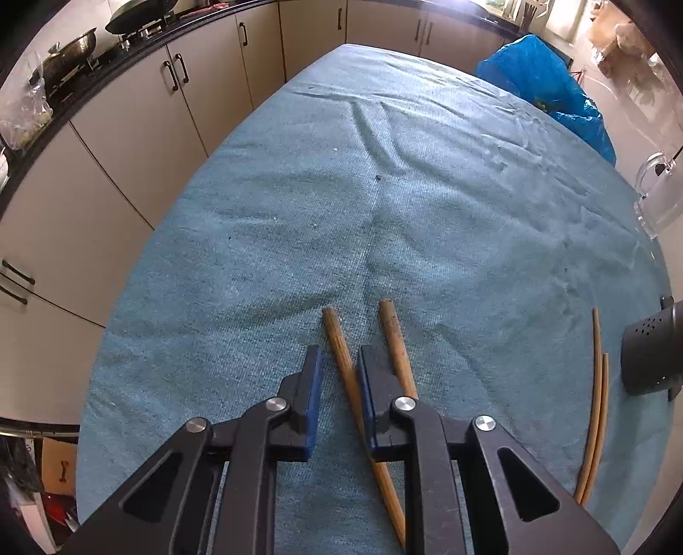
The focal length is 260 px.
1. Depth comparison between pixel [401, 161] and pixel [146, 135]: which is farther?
pixel [146, 135]
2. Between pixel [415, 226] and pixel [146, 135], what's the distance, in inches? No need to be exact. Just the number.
34
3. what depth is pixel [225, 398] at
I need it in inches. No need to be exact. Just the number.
5
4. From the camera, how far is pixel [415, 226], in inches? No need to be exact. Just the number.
6
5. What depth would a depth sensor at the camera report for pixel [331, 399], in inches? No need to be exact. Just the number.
5
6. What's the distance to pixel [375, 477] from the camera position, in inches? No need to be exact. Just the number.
4
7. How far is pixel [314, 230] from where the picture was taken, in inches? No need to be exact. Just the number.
6
